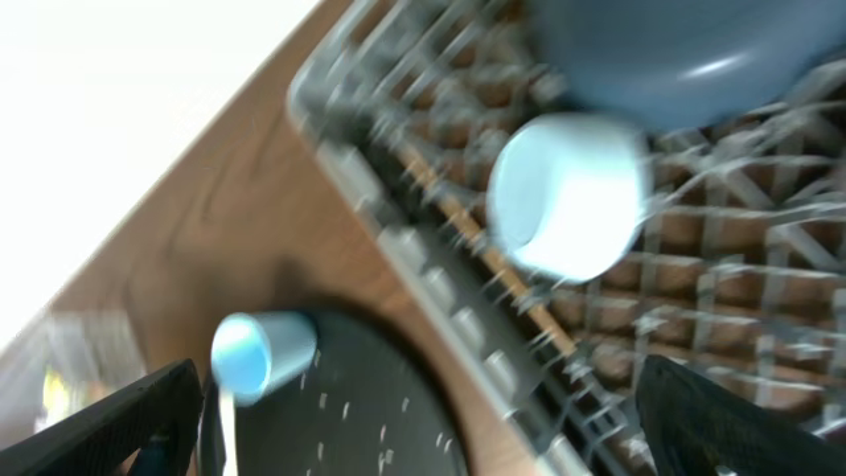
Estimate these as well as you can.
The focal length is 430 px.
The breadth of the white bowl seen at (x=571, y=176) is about 0.108 metres.
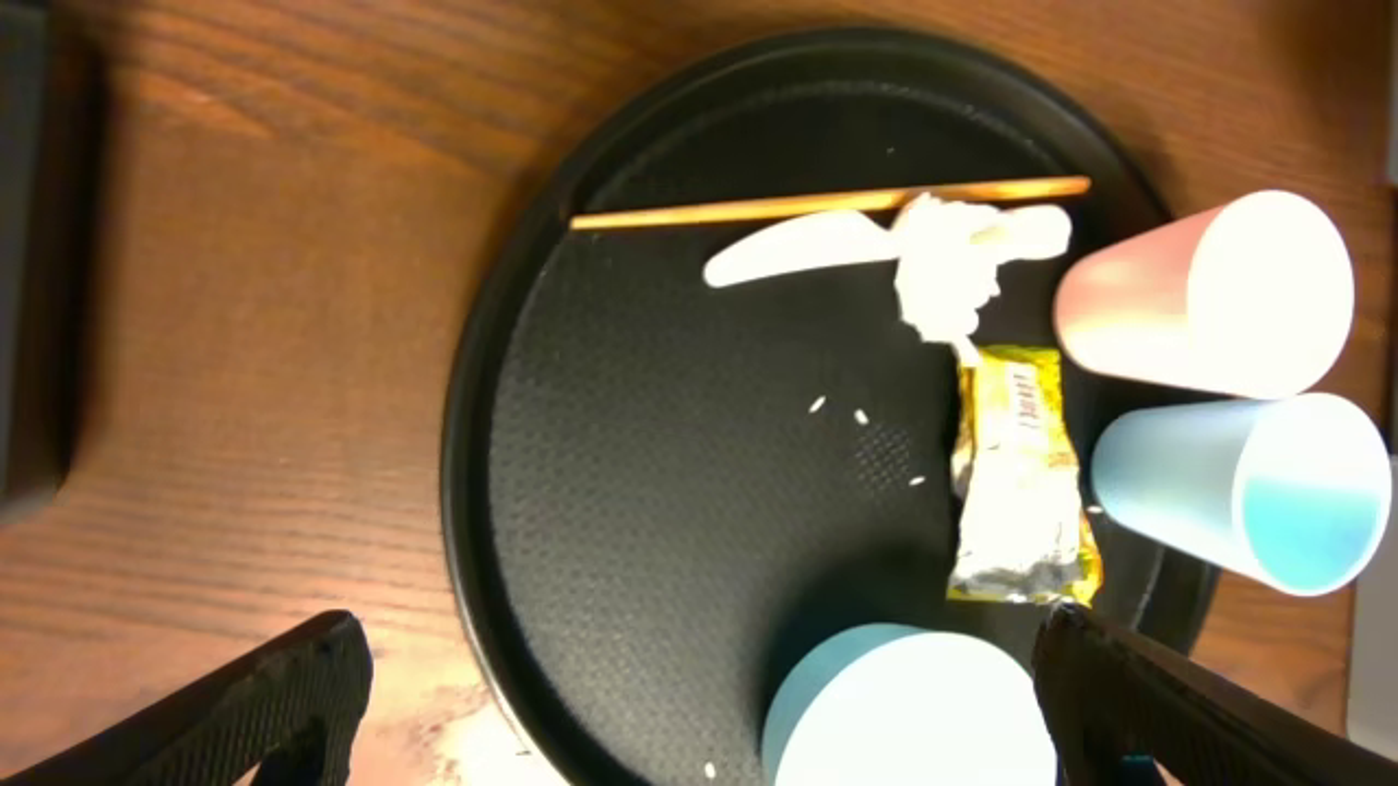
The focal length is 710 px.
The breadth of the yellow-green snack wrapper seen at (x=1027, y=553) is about 0.053 metres.
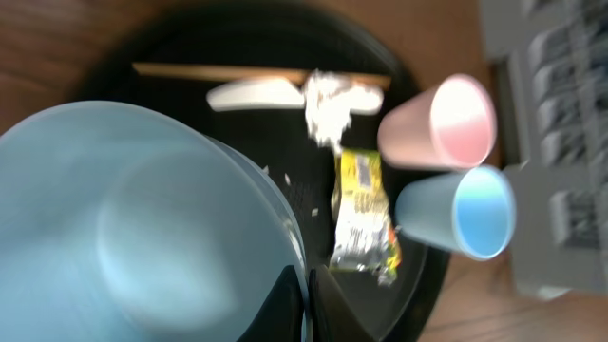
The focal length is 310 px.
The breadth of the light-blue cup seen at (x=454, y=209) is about 0.068 metres.
